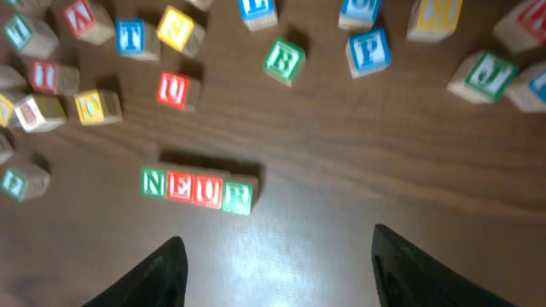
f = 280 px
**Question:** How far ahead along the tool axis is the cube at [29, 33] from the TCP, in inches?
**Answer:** 9.6 inches or so.

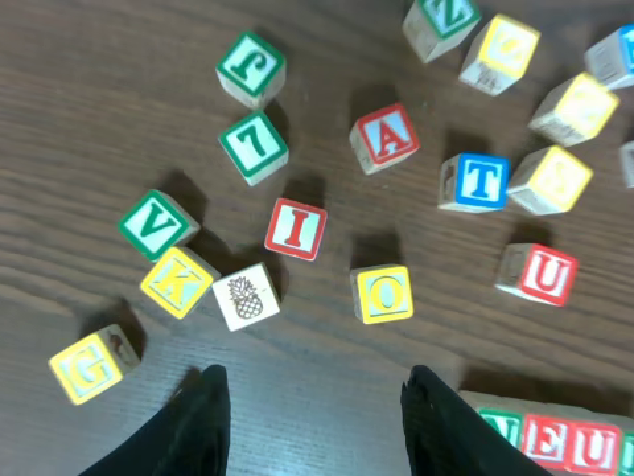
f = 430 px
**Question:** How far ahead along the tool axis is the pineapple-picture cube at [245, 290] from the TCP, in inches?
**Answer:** 5.2 inches or so.

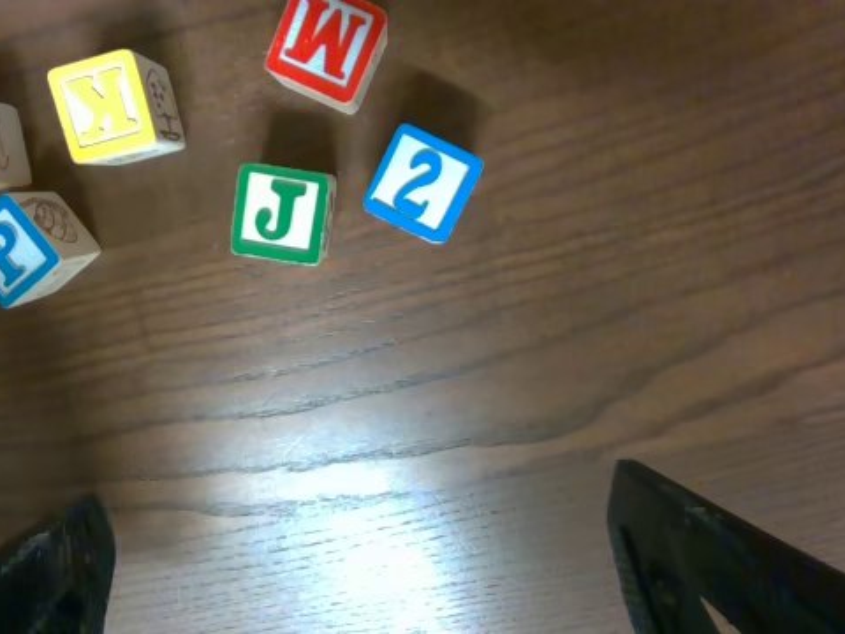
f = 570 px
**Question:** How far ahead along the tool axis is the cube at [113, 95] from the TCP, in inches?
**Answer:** 4.8 inches or so.

